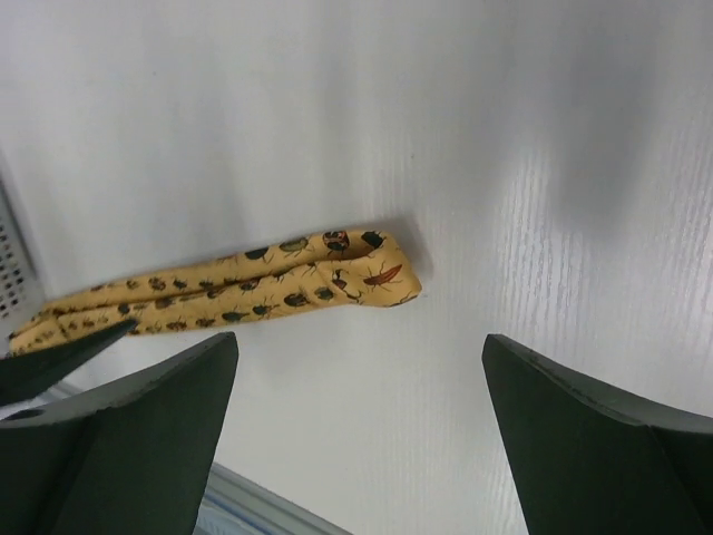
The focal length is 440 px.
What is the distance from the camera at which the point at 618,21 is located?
171 millimetres

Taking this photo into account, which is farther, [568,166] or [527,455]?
[568,166]

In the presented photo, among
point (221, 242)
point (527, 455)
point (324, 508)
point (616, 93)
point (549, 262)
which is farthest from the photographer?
point (324, 508)

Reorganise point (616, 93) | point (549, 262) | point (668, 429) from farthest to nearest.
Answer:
point (549, 262)
point (616, 93)
point (668, 429)

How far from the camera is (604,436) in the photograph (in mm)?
78

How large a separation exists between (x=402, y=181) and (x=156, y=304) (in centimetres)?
24.8

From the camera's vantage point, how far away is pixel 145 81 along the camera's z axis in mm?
305

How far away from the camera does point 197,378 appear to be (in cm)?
11.5

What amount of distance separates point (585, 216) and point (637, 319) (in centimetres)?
5.6

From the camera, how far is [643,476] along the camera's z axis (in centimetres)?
6.8

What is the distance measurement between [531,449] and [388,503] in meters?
0.283

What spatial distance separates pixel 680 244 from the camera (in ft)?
0.625

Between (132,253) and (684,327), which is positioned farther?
(132,253)

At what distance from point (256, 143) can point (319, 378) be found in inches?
6.85

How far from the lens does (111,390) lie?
92mm

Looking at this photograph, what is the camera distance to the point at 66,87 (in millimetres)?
349

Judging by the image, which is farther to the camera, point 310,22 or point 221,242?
point 221,242

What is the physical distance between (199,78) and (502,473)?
320 mm

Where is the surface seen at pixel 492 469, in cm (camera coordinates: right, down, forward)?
(9.1, 12.6, 29.1)

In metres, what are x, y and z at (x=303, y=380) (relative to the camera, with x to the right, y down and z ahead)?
(-0.040, 0.080, 0.346)

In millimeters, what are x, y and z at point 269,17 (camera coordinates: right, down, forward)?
(-47, -143, 241)

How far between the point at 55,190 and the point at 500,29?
414mm

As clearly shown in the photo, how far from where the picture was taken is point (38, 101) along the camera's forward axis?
37.6 cm
